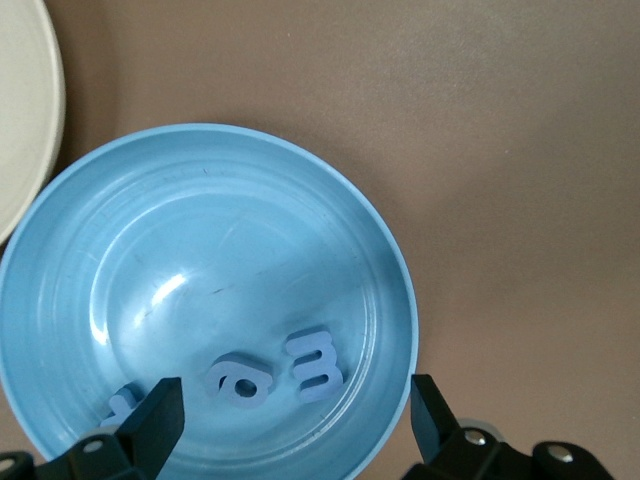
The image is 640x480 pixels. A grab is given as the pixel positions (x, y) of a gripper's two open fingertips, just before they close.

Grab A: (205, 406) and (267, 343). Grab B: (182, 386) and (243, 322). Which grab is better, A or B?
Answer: A

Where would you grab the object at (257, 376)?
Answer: [[225, 417], [255, 338]]

